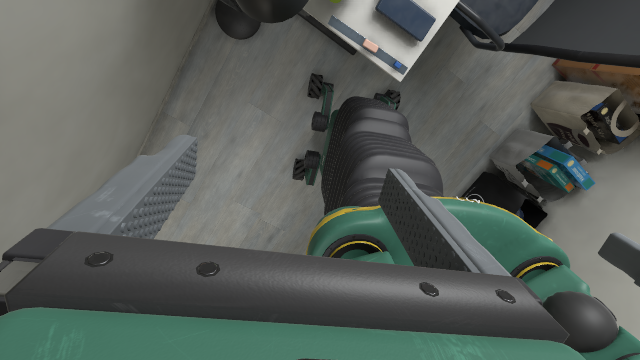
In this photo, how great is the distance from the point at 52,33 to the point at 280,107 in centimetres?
113.6

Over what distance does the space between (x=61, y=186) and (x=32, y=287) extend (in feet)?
3.831

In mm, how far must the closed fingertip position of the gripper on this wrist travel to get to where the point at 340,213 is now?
417

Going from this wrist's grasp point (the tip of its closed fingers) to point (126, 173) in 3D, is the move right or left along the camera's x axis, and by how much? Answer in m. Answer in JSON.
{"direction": "left", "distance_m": 0.057}

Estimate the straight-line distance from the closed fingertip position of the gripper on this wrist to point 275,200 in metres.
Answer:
1.721

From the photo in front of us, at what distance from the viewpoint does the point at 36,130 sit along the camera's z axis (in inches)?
26.59

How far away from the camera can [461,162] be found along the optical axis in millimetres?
1909

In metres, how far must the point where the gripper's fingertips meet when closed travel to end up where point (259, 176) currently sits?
1.657

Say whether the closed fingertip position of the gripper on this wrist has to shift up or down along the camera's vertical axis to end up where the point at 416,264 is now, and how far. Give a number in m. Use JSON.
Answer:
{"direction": "down", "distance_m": 0.043}

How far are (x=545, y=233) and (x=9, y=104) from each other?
2180mm

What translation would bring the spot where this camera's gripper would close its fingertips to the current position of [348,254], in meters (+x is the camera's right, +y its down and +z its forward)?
(0.068, 0.143, 0.395)

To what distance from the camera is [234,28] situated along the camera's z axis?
4.787 feet

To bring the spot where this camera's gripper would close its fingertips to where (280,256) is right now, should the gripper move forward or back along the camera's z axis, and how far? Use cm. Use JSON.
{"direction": "back", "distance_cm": 11.1}

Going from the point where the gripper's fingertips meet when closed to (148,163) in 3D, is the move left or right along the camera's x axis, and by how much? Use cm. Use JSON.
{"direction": "left", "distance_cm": 5.5}

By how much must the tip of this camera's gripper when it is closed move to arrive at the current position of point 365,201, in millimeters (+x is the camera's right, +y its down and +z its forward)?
(129, 59, 596)

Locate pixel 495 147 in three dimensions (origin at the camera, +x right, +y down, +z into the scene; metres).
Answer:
(1.063, -0.197, 1.891)

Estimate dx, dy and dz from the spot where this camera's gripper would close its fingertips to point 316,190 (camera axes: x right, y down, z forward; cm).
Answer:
(-0.6, 6.8, 169.9)

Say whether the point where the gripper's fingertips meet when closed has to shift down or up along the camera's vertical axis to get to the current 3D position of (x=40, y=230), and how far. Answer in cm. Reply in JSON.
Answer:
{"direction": "down", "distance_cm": 1.8}

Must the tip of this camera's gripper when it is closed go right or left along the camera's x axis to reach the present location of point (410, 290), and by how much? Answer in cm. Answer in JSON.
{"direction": "right", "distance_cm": 3.6}

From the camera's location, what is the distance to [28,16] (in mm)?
491
